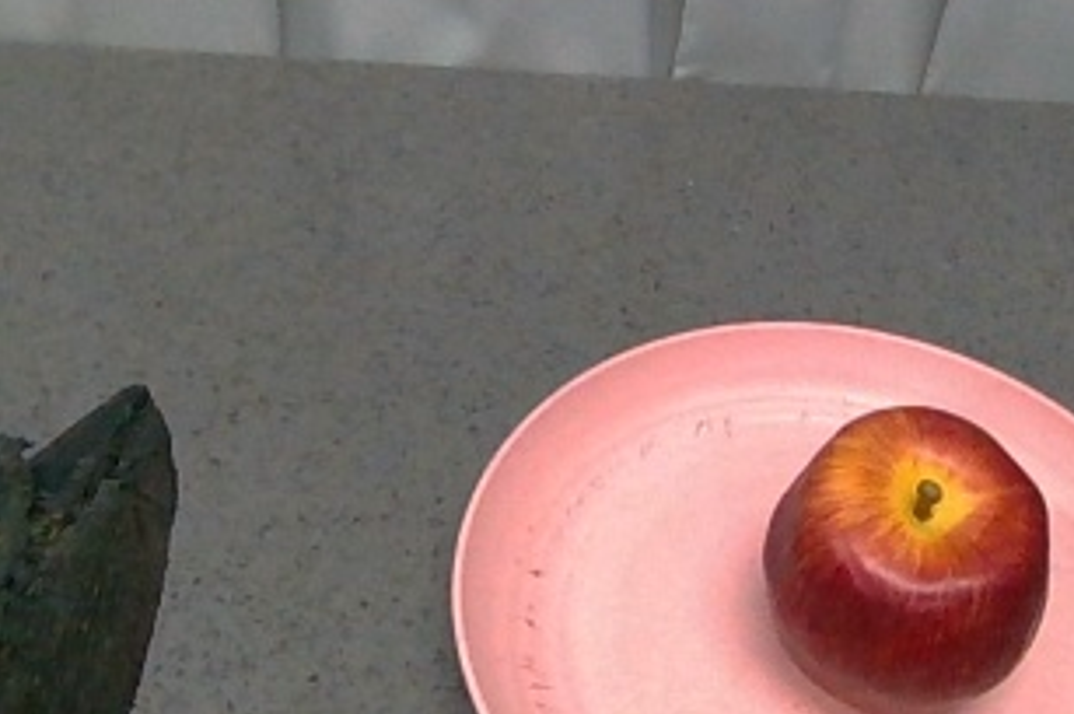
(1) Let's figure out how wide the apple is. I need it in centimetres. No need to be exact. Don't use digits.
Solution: Eight centimetres
